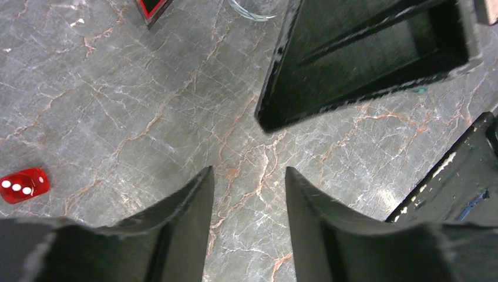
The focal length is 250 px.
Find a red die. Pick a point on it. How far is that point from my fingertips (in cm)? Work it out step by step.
Where the fingertips would meet: pixel (249, 173), depth ≈ 14.9 cm
Red die: pixel (24, 184), depth ≈ 14.9 cm
Forward = object depth - fingertip depth = 14.9 - 14.9 = 0.0 cm
Right of the fingertips ≈ -13.3 cm
Down from the fingertips ≈ 0.7 cm
Total distance = √(forward² + right² + down²) = √(0.0² + (-13.3)² + 0.7²) = 13.3 cm
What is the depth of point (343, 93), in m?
0.100
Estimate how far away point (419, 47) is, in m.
0.086
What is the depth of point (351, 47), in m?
0.092
